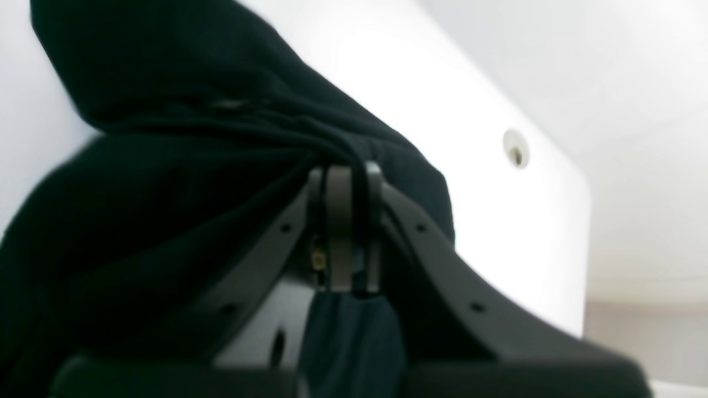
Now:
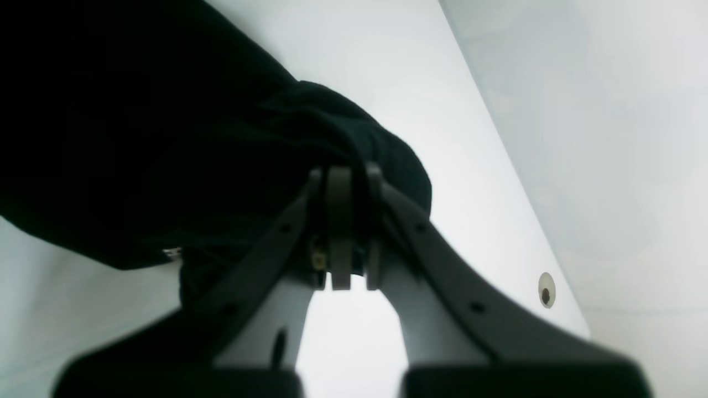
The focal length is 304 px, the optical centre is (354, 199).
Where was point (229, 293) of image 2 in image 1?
on the gripper
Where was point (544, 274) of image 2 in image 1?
[509, 131]
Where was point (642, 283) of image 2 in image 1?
[626, 100]
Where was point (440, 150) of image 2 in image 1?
[300, 19]
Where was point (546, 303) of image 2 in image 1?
[519, 162]
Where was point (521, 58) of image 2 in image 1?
out of view
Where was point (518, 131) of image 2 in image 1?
out of view
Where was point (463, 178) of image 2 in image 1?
[351, 47]
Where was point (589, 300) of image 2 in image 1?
[576, 146]
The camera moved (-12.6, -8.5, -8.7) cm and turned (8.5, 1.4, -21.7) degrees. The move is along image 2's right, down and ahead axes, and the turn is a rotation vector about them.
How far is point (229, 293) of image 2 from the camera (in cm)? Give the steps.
Same point in image 1: it moves with the camera, so can't triangulate
Depth by eye ≈ 6.2 cm
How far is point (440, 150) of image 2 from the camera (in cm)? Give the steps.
Same point in image 1: (300, 19)
Lens distortion: small
Corrected for the turn = (300, 19) rotated by (-8.5, -1.4, 21.7) degrees = (354, 66)
Parallax in x = 354 - 440 = -86 px
Pixels from centre = 354 - 354 = 0 px
Depth = (focal length · move right - pixels from centre · move ahead) / parallax = (304 · (-12.6) - 0 · (-8.7)) / (-86) = (-3830.4 - 0) / (-86) = -3830.4 / (-86) = 44.5 cm
